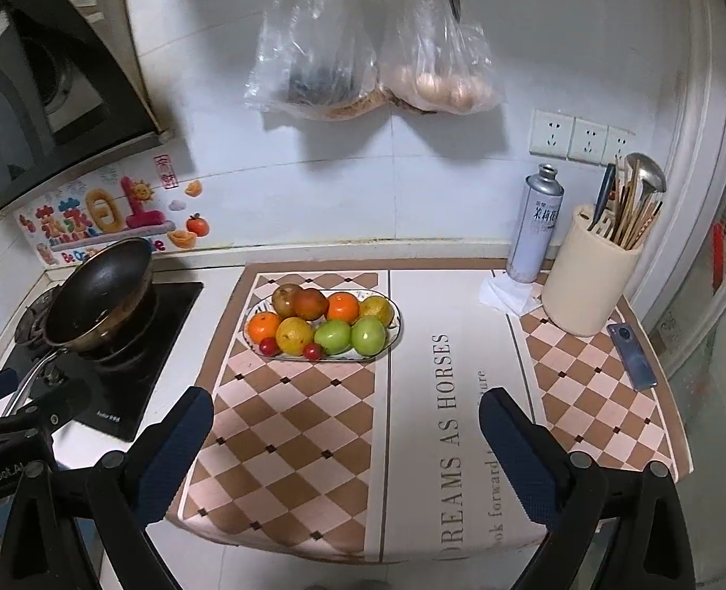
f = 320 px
From the camera, the spot at [190, 276] is more distant than the spot at [332, 107] by 30.8 centimetres.
The camera depth at the spot at [591, 99] is 41.7 centimetres.
The camera sees the spot at [608, 435] at a depth of 37.8 centimetres.
For the spot at [513, 534] versus the spot at [377, 114], the deeper object is the spot at [377, 114].
